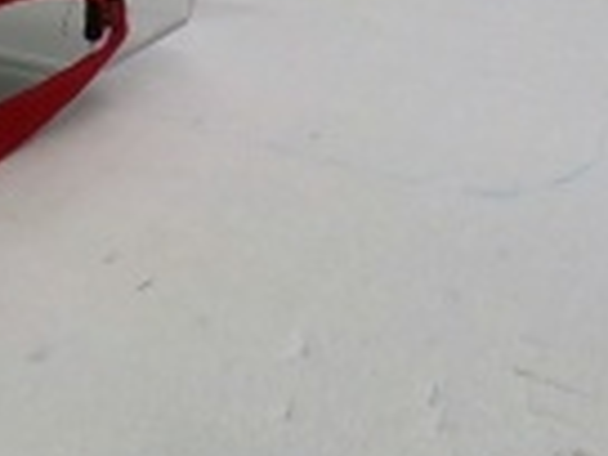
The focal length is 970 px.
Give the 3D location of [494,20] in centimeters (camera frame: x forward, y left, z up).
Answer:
(38.3, -7.3, 8.1)

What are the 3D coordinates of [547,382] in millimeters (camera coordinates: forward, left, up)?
(200, -46, -29)

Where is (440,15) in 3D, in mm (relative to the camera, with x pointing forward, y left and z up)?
(391, -53, 85)

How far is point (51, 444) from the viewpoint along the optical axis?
0.591 ft

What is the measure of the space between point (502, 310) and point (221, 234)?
6.9 cm

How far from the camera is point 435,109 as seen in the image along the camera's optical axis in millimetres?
310

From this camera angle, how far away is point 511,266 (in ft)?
0.771

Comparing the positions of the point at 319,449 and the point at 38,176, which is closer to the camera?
the point at 319,449

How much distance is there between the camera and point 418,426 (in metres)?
0.188

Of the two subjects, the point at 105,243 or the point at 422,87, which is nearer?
the point at 105,243

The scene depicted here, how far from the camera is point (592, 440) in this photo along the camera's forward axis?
0.613 feet

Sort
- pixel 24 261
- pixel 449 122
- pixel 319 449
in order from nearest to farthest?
pixel 319 449, pixel 24 261, pixel 449 122

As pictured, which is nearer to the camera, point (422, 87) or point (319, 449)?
point (319, 449)

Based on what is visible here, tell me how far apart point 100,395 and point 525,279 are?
0.327ft

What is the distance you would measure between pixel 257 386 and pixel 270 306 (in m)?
0.026

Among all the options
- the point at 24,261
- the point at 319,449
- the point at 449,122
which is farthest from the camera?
the point at 449,122

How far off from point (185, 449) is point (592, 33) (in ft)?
0.834

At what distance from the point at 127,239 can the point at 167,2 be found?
0.162m

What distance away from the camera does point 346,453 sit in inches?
7.14

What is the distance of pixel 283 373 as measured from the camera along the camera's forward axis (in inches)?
7.88

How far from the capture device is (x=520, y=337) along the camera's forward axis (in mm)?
212

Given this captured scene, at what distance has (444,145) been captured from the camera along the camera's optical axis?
0.288 meters
